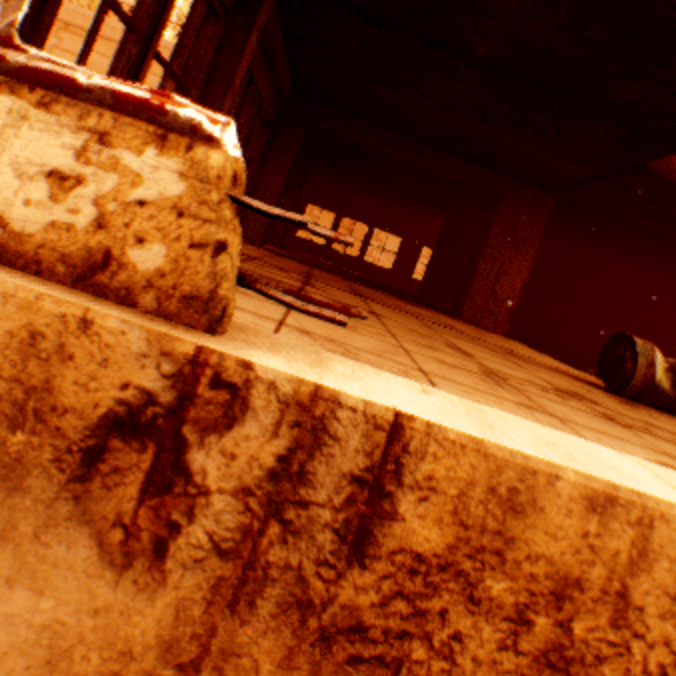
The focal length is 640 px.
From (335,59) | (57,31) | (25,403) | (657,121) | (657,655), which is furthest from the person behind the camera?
(57,31)

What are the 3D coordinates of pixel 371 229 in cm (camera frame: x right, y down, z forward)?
(142, -453, 2575)

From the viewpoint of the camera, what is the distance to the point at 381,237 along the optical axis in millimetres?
45611

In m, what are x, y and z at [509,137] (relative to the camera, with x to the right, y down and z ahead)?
(2.36, -2.77, 8.28)

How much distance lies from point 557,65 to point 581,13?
1.10 m

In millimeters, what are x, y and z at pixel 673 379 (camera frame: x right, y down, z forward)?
(2861, 342, 5253)

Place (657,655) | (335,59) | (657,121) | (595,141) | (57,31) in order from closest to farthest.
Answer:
(657,655) < (657,121) < (595,141) < (335,59) < (57,31)

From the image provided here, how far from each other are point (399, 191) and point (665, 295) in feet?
25.2

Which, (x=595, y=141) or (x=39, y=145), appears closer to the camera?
(x=39, y=145)

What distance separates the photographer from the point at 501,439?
1.29 meters

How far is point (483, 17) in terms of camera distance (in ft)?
16.5

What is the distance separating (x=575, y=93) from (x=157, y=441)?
599cm

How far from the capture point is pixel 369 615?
1256 mm

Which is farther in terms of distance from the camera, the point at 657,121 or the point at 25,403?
the point at 657,121

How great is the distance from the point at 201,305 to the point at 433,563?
66 cm

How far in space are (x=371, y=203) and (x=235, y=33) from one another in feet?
61.0

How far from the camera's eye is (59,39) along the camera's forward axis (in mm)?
43392

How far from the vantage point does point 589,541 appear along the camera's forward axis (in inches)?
49.1

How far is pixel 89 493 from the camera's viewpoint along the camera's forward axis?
121cm

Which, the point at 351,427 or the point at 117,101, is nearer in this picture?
the point at 351,427

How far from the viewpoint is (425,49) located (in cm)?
626

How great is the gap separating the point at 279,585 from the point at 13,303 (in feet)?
2.21

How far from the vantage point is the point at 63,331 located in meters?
1.17
